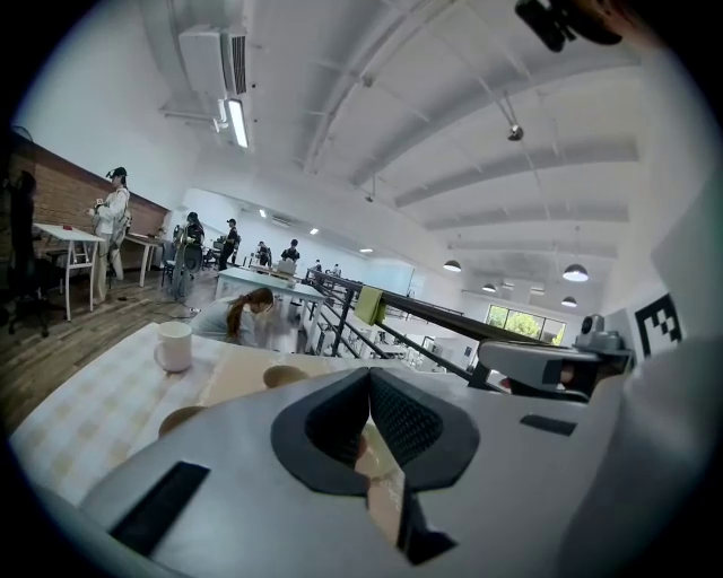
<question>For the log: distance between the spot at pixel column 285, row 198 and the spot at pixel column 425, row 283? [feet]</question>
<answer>Approximately 16 ft.</answer>
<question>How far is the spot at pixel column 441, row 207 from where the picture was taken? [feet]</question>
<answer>Approximately 14 ft.</answer>
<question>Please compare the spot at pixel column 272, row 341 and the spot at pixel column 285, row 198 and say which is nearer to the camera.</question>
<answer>The spot at pixel column 272, row 341.</answer>
